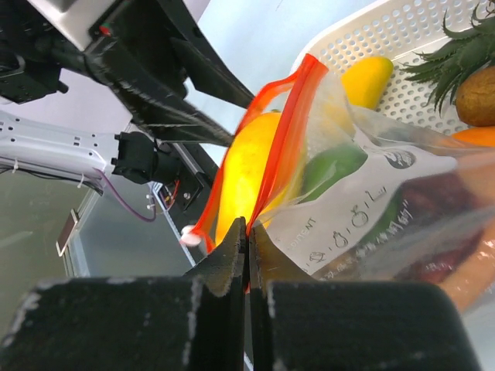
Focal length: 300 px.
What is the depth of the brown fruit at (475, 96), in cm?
29.4
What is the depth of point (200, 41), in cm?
24.6
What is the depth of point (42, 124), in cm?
49.5
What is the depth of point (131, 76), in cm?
21.3
